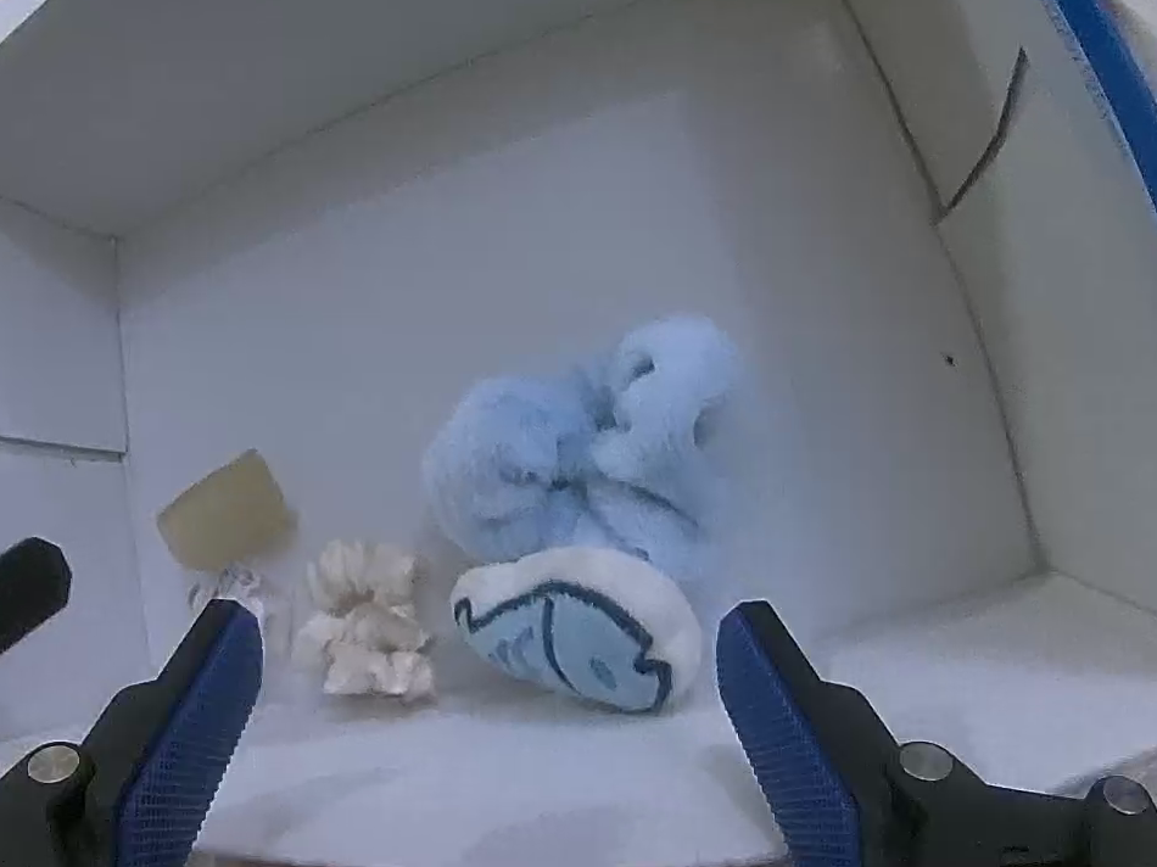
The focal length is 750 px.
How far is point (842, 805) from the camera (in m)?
0.067
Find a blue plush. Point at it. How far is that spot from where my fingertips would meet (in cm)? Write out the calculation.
Where the fingertips would meet: pixel (500, 625), depth ~ 12.9 cm
Blue plush: pixel (597, 457), depth ~ 18.0 cm
Ahead = object depth - fingertip depth = 18.0 - 12.9 = 5.1 cm
Right of the fingertips ~ 2.4 cm
Down from the fingertips ~ -2.7 cm
Total distance = sqrt(ahead**2 + right**2 + down**2) = sqrt(5.1**2 + 2.4**2 + (-2.7)**2) = 6.2 cm
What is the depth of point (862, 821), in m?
0.064
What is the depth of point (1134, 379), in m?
0.097
